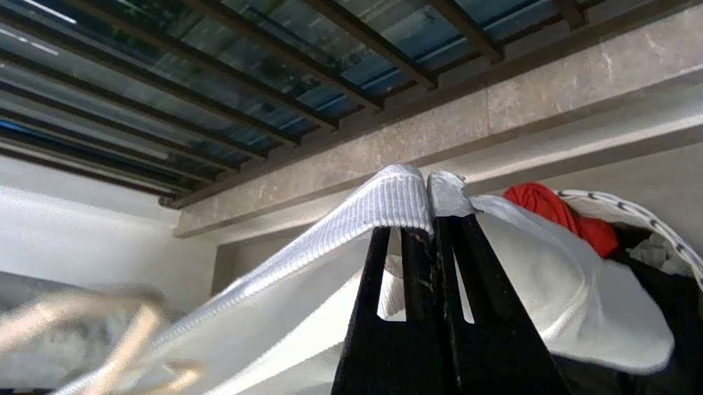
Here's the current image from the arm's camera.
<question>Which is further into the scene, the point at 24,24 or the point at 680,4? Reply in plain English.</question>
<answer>Between the point at 24,24 and the point at 680,4, the greater distance from the camera belongs to the point at 24,24.</answer>
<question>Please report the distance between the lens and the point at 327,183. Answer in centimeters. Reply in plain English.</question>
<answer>The point at 327,183 appears at a camera distance of 106 centimeters.</answer>
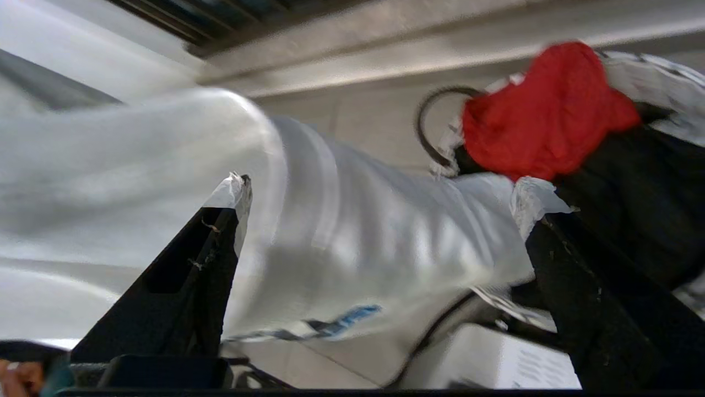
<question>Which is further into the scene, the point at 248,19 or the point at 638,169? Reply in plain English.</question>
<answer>Between the point at 248,19 and the point at 638,169, the greater distance from the camera belongs to the point at 248,19.</answer>
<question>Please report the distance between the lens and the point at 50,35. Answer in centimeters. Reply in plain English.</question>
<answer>The point at 50,35 appears at a camera distance of 118 centimeters.</answer>
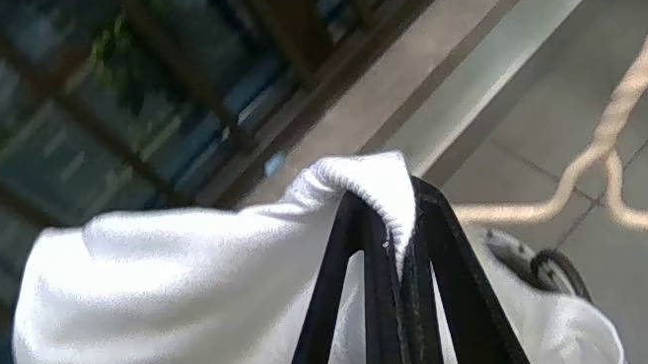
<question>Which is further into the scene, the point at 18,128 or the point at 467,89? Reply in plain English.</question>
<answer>Between the point at 18,128 and the point at 467,89, the greater distance from the camera belongs to the point at 467,89.</answer>
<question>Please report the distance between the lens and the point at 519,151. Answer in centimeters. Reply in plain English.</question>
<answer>The point at 519,151 appears at a camera distance of 118 centimeters.</answer>
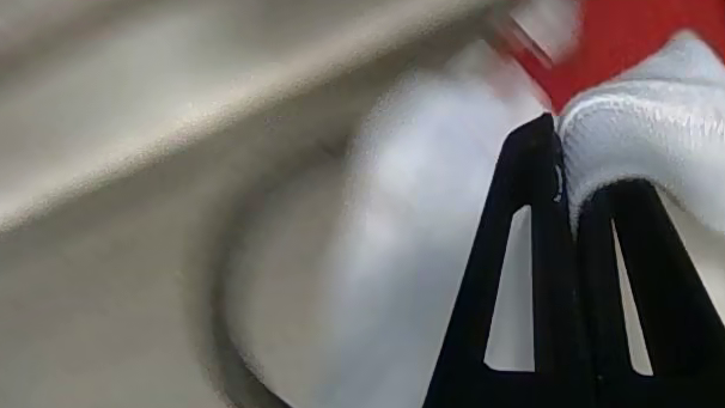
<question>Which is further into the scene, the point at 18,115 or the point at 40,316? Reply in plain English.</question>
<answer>Between the point at 18,115 and the point at 40,316, the greater distance from the camera belongs to the point at 40,316.</answer>
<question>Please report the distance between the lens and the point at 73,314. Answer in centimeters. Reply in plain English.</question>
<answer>The point at 73,314 appears at a camera distance of 75 centimeters.</answer>
